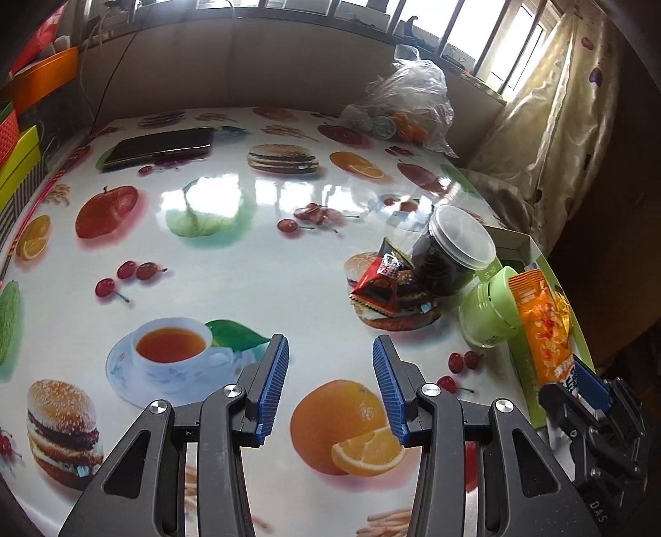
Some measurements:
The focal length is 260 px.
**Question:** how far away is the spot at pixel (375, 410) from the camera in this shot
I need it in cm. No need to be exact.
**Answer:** 15 cm

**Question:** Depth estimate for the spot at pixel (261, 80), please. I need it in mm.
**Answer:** 398 mm

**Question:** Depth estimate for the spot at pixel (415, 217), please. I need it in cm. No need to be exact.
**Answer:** 30 cm

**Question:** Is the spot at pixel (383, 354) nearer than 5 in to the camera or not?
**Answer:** yes

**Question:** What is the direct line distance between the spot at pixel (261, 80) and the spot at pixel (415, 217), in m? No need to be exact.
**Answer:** 0.41 m

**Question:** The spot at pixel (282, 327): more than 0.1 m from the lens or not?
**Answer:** yes

